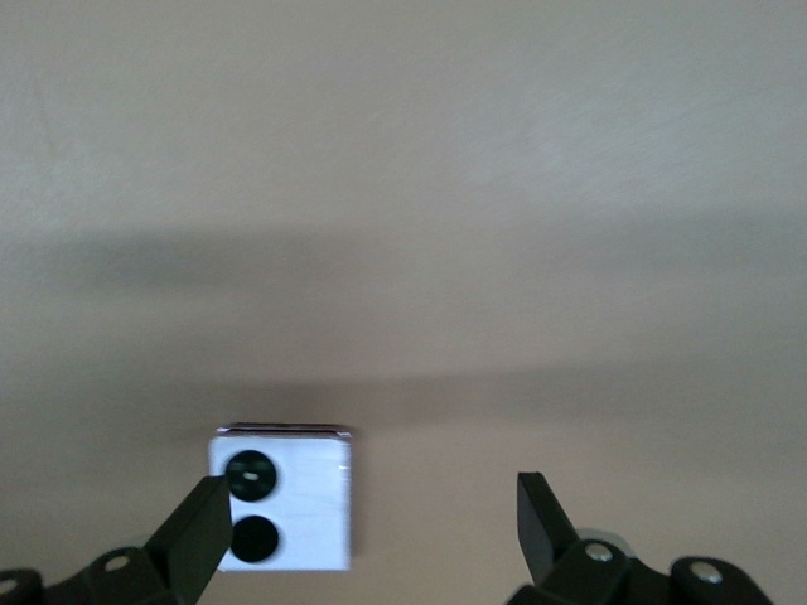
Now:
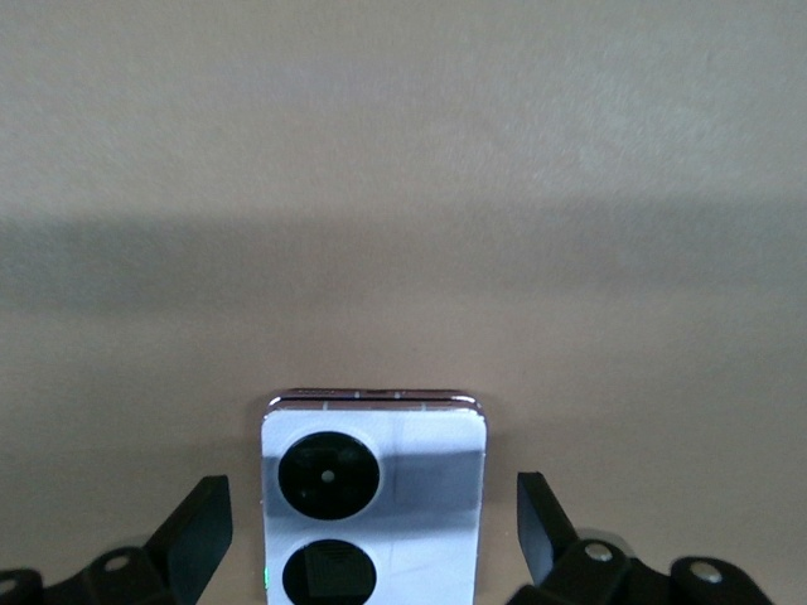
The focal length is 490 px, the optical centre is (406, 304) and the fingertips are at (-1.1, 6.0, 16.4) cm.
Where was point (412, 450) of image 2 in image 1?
[303, 462]
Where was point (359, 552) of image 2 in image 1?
[271, 524]
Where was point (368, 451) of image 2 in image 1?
[277, 462]
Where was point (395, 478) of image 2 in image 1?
[293, 479]
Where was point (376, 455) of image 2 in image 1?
[282, 465]
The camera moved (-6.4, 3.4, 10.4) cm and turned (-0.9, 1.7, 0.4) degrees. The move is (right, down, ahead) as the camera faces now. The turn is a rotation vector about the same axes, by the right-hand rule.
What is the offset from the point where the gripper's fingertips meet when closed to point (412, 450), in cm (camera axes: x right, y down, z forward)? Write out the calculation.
Match in image 1: (303, 462)
Lens distortion: small
Without the rotation = (303, 462) rotated by (0.9, -1.7, -0.4) degrees = (289, 455)
Shift in x = 289 - 412 = -123 px
Pixels from centre = 289 - 406 = -117 px
Depth = (focal length * move right - pixels from centre * move ahead) / shift = (490 * (-6.4) - (-117) * 10.4) / (-123) = (-3136 - (-1216.8)) / (-123) = -1919.2 / (-123) = 15.6 cm
Right of the camera = (x - centre x) * depth / focal length = (412 - 406) * 15.6 / 490 = 0.2 cm
Down from the camera = (y - centre y) * depth / focal length = (450 - 304) * 15.6 / 490 = 4.6 cm
From the fingertips = (right, down, depth) - fingertips = (0.2, 4.6, 15.6) - (-1.1, 6.0, 16.4) = (1.3, -1.4, -0.8) cm
Would the fingertips close on that exact spot? maybe
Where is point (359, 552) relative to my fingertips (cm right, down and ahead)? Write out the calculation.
Match in image 1: (271, 524)
Lens distortion: small
Without the rotation = (271, 524) rotated by (0.9, -1.7, -0.4) degrees = (258, 518)
Shift in x = 258 - 359 = -101 px
Pixels from centre = 258 - 406 = -148 px
Depth = (focal length * move right - pixels from centre * move ahead) / shift = (490 * (-6.4) - (-148) * 10.4) / (-101) = (-3136 - (-1539.2)) / (-101) = -1596.8 / (-101) = 15.8 cm
Right of the camera = (x - centre x) * depth / focal length = (359 - 406) * 15.8 / 490 = -1.5 cm
Down from the camera = (y - centre y) * depth / focal length = (552 - 304) * 15.8 / 490 = 8.0 cm
From the fingertips = (right, down, depth) - fingertips = (-1.5, 8.0, 15.8) - (-1.1, 6.0, 16.4) = (-0.4, 2.0, -0.6) cm
Would the fingertips close on that exact spot? no
